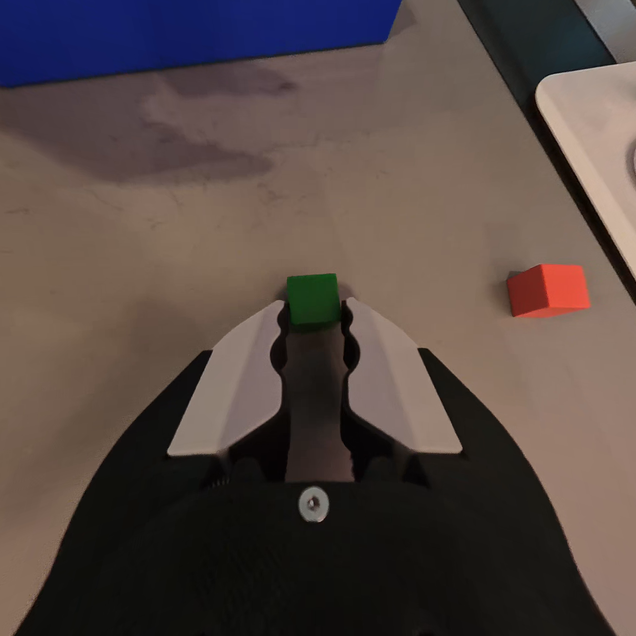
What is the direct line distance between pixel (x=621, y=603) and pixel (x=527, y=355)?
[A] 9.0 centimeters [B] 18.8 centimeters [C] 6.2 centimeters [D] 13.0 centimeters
D
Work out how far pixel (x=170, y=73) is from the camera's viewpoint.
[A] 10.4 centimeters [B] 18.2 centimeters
B
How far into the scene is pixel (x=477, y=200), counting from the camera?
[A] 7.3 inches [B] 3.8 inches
A
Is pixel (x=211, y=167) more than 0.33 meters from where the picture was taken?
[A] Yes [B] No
B
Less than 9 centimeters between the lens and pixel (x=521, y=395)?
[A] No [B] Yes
A
